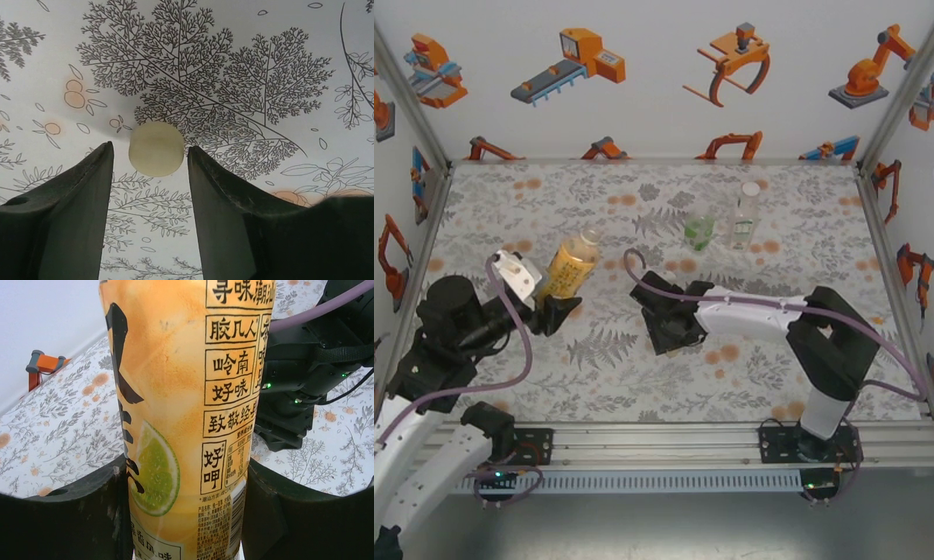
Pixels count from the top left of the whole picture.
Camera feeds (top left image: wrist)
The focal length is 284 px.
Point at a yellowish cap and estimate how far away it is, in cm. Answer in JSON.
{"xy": [156, 148], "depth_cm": 14.2}
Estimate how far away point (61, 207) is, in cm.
6.7
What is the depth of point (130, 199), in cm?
18.2
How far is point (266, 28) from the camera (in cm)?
12.4
